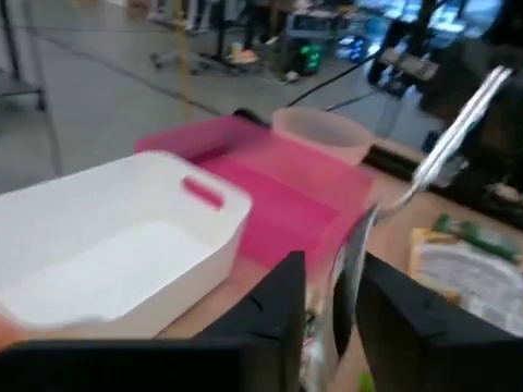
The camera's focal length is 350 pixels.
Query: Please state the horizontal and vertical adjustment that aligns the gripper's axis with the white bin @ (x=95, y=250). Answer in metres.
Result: 0.203 metres to the left / 0.108 metres down
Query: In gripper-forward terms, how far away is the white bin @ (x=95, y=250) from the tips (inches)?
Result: approx. 8.1 inches
